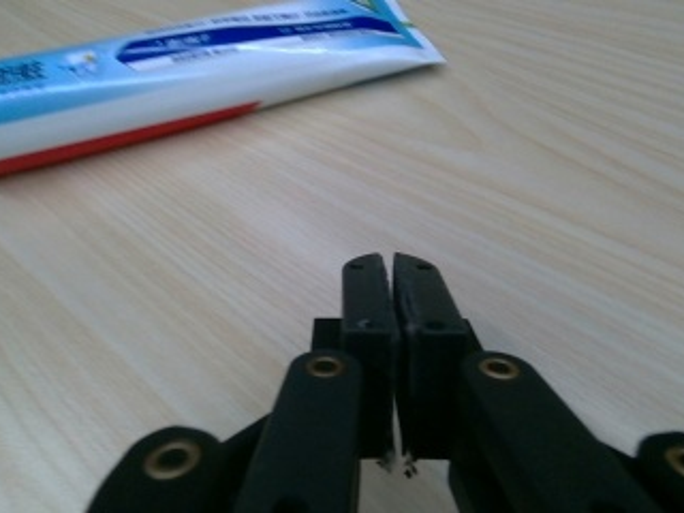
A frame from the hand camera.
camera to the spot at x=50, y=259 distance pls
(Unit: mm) 155 millimeters.
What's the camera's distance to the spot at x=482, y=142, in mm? 170 millimeters.
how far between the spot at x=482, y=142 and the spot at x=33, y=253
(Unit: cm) 16.3 centimeters.
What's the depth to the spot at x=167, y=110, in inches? 6.6 inches.
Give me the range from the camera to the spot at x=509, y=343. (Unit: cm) 12.9 centimeters.
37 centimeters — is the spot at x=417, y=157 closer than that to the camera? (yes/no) Yes.
